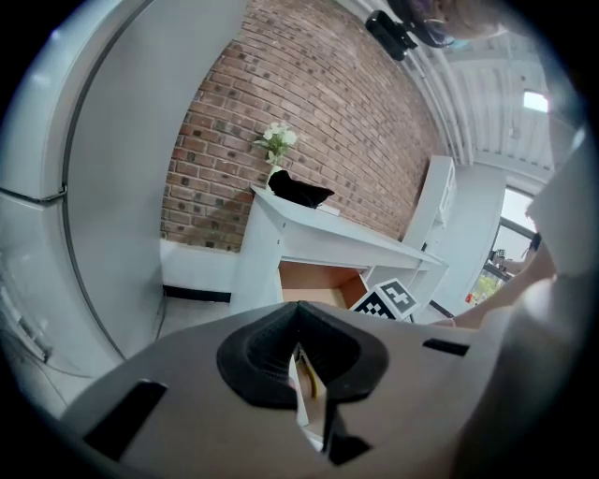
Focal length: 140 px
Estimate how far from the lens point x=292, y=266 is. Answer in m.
0.308 metres.
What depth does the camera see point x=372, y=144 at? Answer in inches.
Depth: 34.3 inches.
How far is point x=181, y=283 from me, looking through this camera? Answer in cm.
The depth is 65.0 centimetres.
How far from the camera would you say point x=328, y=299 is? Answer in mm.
Approximately 429 millimetres.
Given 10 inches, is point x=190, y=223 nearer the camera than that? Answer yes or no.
No
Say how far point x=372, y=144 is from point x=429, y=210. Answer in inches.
Looks like 43.4 inches.
